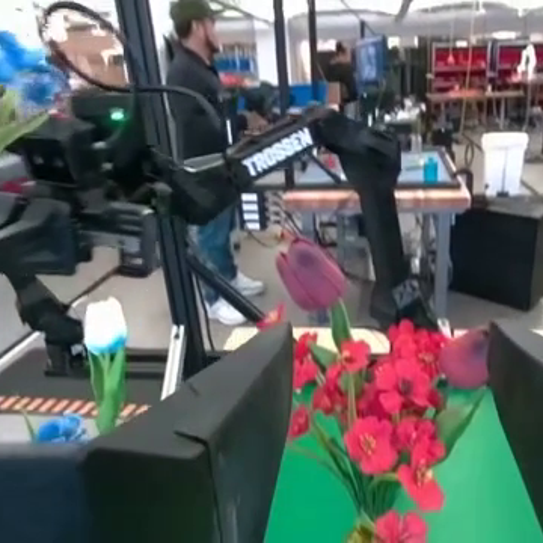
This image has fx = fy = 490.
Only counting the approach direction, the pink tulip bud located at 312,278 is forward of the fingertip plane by 16 cm.
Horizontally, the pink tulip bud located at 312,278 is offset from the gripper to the left.
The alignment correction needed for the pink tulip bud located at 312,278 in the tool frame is 3 cm to the left and 5 cm down.
